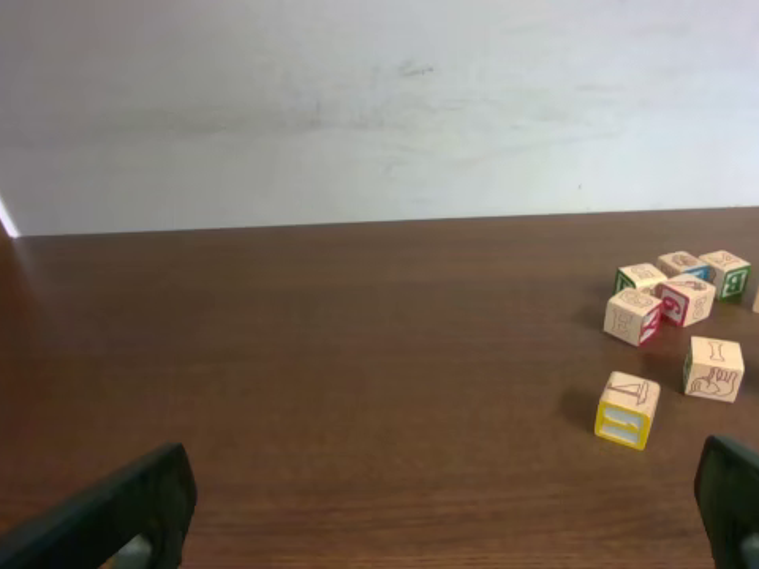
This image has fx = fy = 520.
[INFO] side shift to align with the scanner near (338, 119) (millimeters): can't see any scanner
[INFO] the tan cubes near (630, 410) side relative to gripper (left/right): right
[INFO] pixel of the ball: ball not visible
